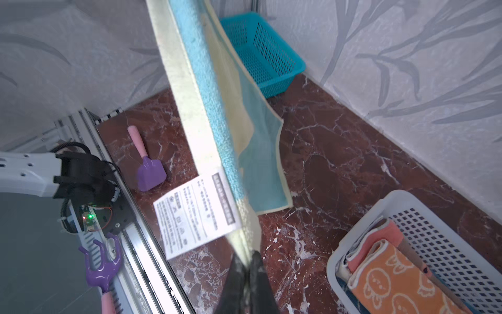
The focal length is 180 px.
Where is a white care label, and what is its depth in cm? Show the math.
Location: (195, 214)
Endpoints: (182, 184), (207, 242)
Size in the image = √((207 - 182)² + (242 - 184)²) = 63 px
True size ≈ 2.9 cm
Distance from the camera = focal length · true size / size in the image = 180 · 2.9 / 63 = 8.3 cm
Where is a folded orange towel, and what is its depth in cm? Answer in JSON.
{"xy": [393, 282], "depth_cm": 34.8}
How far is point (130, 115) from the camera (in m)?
0.581
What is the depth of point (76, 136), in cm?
53.9
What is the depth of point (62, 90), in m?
0.523
